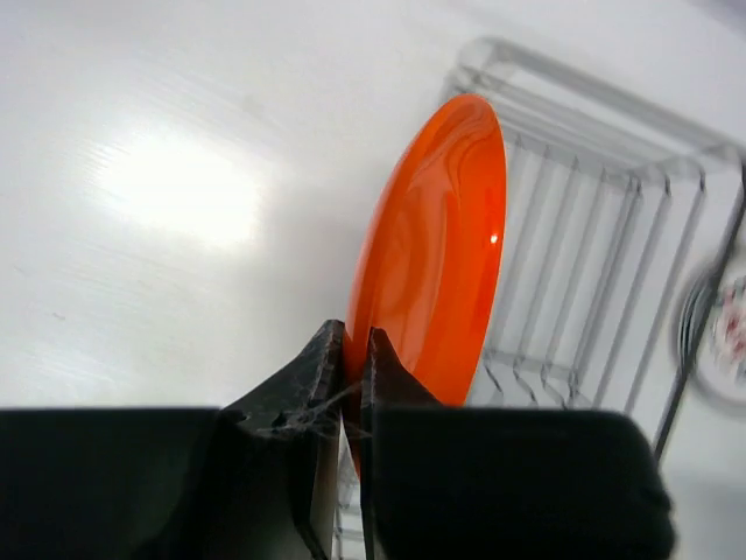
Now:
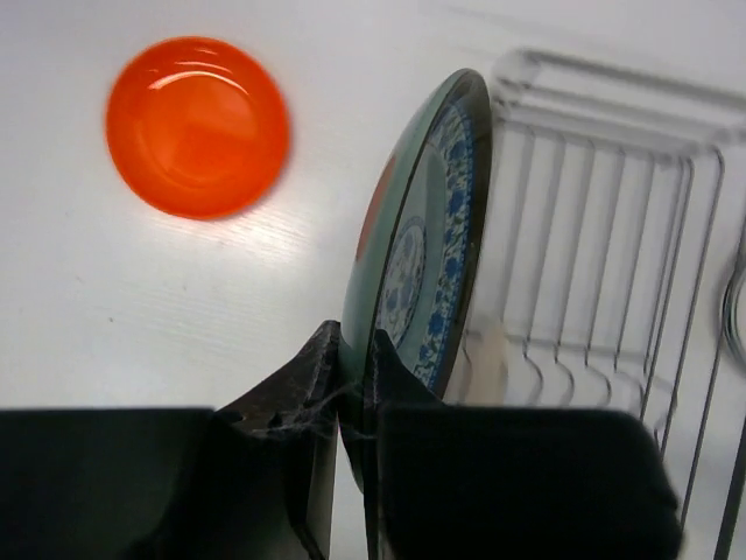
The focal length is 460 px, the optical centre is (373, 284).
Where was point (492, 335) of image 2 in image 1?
hidden
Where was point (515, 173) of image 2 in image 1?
hidden
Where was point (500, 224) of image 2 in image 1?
hidden
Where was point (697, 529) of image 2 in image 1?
hidden
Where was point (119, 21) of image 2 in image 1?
out of view
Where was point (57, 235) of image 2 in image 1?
out of view
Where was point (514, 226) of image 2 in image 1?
hidden
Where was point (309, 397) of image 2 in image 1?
on the gripper
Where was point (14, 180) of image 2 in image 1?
out of view
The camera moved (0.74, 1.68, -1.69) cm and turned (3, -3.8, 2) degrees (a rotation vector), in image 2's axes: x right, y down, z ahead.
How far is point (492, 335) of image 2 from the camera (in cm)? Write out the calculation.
Match in image 1: hidden, so can't triangulate
Depth by eye ≈ 44.0 cm
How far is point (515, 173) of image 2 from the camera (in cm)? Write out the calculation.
Match in image 1: hidden, so can't triangulate
Depth by eye ≈ 43.1 cm
